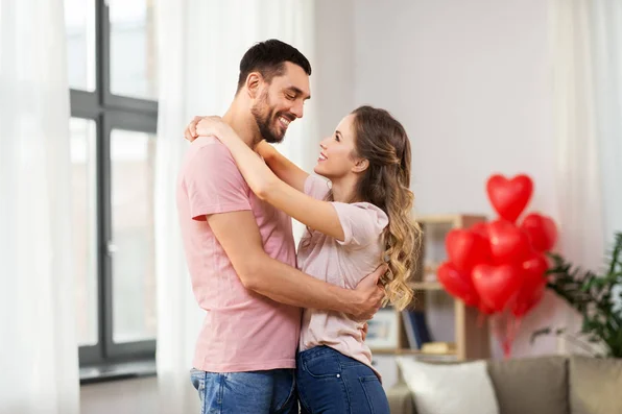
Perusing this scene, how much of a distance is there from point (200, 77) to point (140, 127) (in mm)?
383

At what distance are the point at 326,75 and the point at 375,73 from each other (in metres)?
0.41

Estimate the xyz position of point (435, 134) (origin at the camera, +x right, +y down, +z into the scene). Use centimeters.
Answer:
(78, -46, 588)

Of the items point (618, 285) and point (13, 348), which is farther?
point (618, 285)

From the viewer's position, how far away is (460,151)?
5.77 metres

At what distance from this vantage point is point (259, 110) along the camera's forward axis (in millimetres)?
2445

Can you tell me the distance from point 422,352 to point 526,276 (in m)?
0.88

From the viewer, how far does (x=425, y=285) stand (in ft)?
18.1

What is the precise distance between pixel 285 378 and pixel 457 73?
12.7ft

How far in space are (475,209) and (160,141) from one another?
218 centimetres

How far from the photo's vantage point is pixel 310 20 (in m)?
5.52

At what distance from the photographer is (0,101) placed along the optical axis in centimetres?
352

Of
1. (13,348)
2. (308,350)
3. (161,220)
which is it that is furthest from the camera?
(161,220)

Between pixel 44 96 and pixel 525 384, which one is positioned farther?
pixel 525 384

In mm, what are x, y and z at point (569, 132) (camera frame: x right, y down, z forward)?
(1451, -416, 5274)

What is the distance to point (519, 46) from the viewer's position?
5594 mm

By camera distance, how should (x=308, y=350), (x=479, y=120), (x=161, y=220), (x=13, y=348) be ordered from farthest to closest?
1. (x=479, y=120)
2. (x=161, y=220)
3. (x=13, y=348)
4. (x=308, y=350)

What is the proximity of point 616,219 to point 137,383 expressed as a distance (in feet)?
9.00

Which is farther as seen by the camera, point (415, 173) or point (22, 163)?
point (415, 173)

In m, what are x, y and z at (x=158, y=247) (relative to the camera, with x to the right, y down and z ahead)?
(-0.70, 0.19, 4.32)

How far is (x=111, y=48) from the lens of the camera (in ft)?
14.8

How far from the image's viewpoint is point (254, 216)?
2.25 metres

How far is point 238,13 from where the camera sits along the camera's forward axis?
15.8 ft
